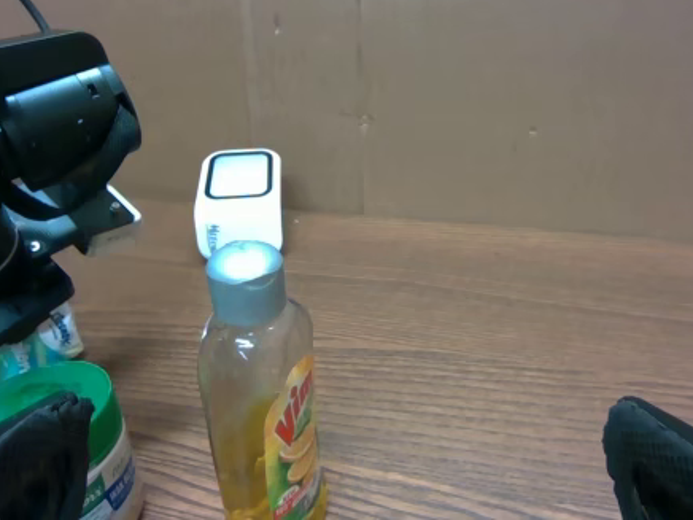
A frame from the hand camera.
How far ahead of the fingertips, along the approach axis, is the bottle located at column 256, row 358 (m)? Answer in JSON.
Answer: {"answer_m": 0.098}
Which way is the bottle located at column 256, row 358 from the fingertips, left or right, and how far (m)? Answer in JSON. Count right as positive.
Answer: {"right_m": -0.043}
